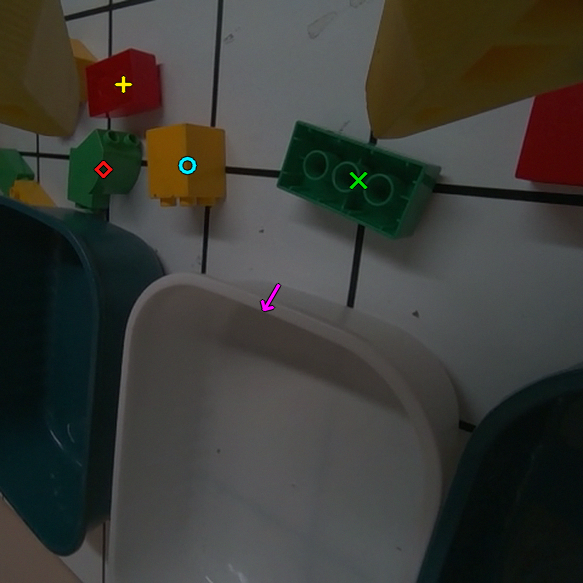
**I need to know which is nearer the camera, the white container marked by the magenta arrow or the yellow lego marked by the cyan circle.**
white container

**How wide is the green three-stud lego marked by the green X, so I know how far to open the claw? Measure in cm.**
3.2

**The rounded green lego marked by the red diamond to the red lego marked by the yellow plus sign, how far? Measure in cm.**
5.3

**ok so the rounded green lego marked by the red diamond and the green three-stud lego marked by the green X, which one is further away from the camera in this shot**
rounded green lego

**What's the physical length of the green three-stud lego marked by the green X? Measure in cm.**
6.6

